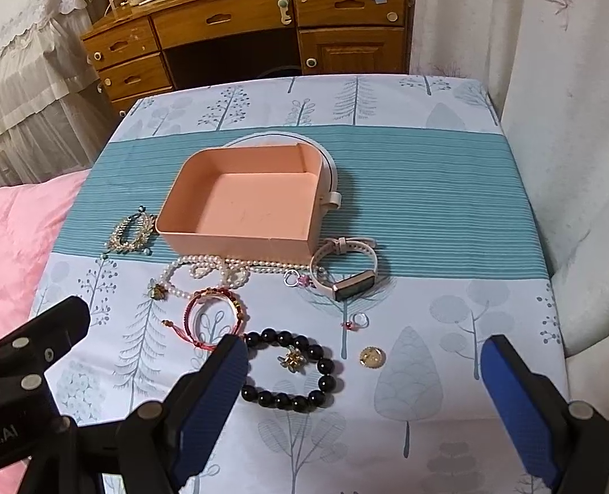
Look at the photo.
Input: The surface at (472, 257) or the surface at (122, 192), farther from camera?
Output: The surface at (122, 192) is further away.
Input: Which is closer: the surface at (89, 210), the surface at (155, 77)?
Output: Pretty sure it's the surface at (89, 210).
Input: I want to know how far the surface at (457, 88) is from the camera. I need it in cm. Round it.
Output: About 49 cm from the camera.
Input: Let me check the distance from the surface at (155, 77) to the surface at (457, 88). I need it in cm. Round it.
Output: It's about 111 cm.
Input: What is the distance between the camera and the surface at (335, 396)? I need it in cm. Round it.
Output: Somewhere near 28 cm.
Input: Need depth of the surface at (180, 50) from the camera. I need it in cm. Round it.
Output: The camera is 111 cm from the surface at (180, 50).
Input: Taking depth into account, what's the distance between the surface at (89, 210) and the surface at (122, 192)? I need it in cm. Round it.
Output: About 7 cm apart.
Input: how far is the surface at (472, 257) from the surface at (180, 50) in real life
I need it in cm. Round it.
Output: Around 127 cm, point to point.
